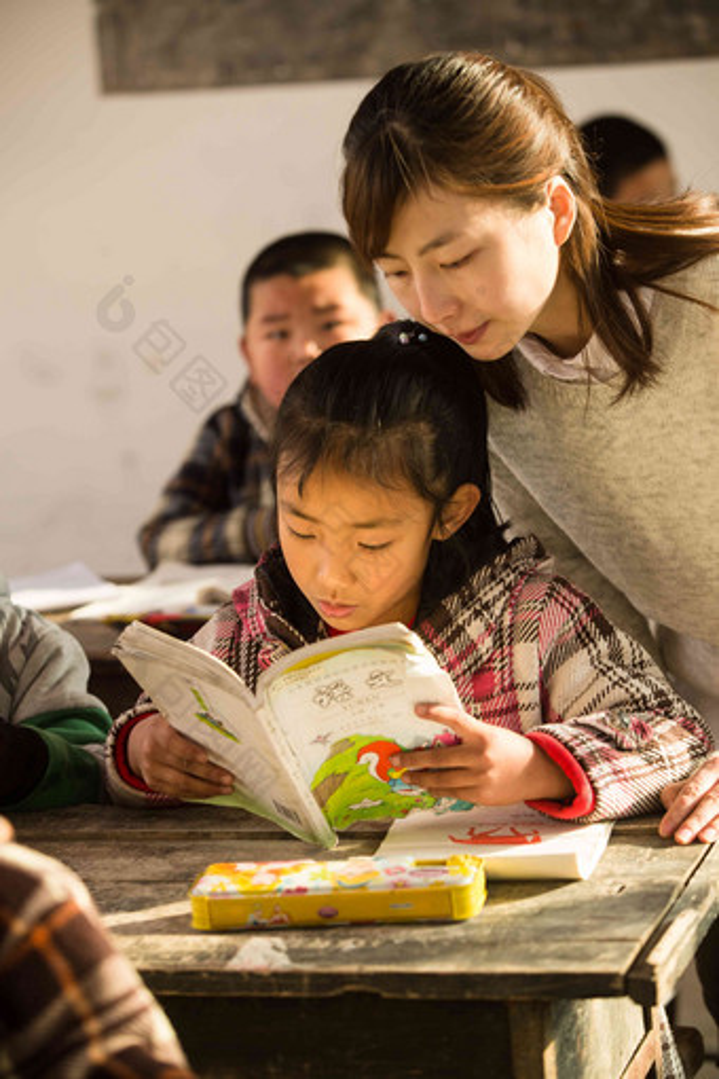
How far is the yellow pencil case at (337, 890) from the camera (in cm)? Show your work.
Edges: (189, 897), (485, 886)
Real size ≈ 16.6 cm
Size in the image = √((485 - 189)² + (897 - 886)²) = 296 px
Focal length ≈ 3170 px
Depth = focal length · real size / size in the image = 3170 · 16.6 / 296 = 177.8 cm
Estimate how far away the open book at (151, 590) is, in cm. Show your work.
Edges: (68, 617), (252, 567)
Real size ≈ 15.9 cm
Size in the image = √((252 - 68)² + (617 - 567)²) = 191 px
Depth = focal length · real size / size in the image = 3170 · 15.9 / 191 = 263.9 cm
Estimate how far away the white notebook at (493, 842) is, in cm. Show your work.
Edges: (380, 843), (608, 843)
Real size ≈ 13.4 cm
Size in the image = 608 - 380 = 228 px
Depth = focal length · real size / size in the image = 3170 · 13.4 / 228 = 186.3 cm
